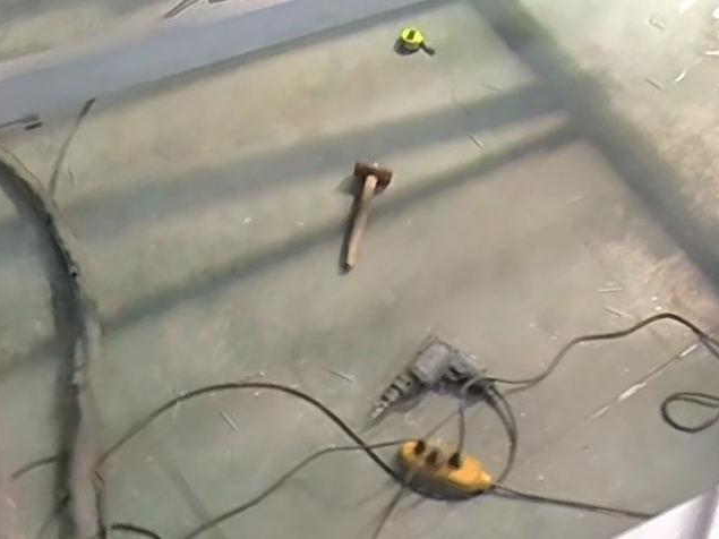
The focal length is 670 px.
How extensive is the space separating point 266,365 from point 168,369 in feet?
0.595

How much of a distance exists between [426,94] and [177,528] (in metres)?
1.124

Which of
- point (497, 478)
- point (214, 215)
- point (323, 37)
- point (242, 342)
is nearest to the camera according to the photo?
point (497, 478)

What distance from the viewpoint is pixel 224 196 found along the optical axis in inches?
60.16

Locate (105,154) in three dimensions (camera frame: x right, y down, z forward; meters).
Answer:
(-0.565, -0.257, 1.547)

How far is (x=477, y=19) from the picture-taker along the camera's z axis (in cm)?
172.6

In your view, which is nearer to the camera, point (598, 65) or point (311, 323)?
point (311, 323)

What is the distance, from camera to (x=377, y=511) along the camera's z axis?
1178 mm

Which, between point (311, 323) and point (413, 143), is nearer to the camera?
point (311, 323)

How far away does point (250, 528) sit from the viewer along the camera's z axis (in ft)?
3.754

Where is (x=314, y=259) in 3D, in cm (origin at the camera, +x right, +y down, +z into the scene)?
(-9.7, -2.1, 146.2)

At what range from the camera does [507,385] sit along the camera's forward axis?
1.294 metres

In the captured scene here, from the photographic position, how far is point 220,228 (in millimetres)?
1472

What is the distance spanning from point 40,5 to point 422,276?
1195 mm

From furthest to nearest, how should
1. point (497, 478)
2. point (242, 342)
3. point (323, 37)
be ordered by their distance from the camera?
point (323, 37), point (242, 342), point (497, 478)

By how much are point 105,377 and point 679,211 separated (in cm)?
133.5

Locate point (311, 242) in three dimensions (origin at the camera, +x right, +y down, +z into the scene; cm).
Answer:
(-10.3, -5.8, 148.2)

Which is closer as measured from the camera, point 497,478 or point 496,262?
point 497,478

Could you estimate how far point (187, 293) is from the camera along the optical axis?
1.384 meters

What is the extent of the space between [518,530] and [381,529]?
24.2 centimetres

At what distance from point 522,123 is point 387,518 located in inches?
38.51

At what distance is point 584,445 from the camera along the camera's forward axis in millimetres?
1266

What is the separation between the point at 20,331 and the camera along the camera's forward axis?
133.2 centimetres
